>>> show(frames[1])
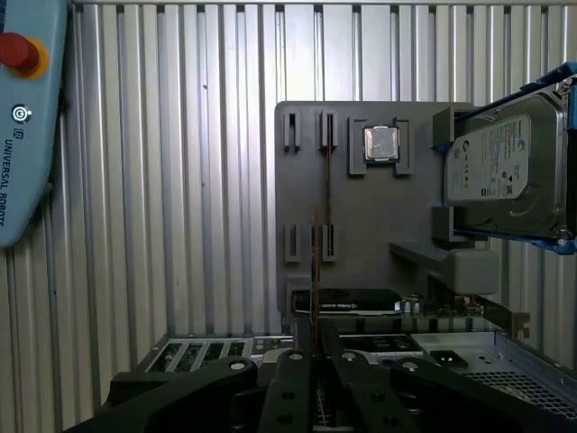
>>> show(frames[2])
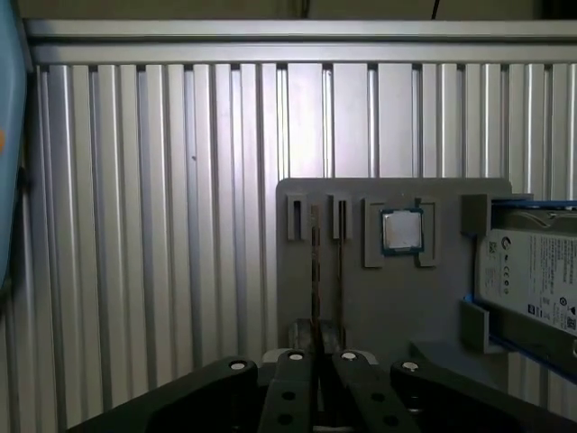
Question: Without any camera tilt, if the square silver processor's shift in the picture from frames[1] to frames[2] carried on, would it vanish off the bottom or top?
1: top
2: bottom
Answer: 2: bottom

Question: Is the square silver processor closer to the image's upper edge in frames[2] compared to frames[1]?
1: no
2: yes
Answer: 1: no

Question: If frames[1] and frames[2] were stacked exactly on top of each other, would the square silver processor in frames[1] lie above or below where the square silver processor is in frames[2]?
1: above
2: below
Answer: 1: above

